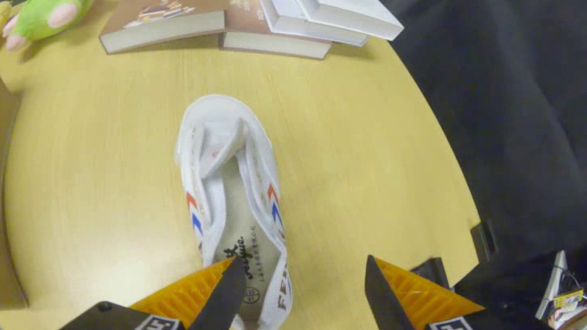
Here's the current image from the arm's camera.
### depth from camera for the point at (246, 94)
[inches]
12.4 inches.

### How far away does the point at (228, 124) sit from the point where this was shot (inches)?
9.1 inches.

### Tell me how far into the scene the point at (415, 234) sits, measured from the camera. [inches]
13.3 inches.

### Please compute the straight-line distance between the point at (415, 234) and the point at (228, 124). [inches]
11.9 inches.

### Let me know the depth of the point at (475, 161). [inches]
24.9 inches.

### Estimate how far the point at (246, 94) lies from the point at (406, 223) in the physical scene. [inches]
11.6 inches.

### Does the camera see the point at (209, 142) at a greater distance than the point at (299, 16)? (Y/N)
N.

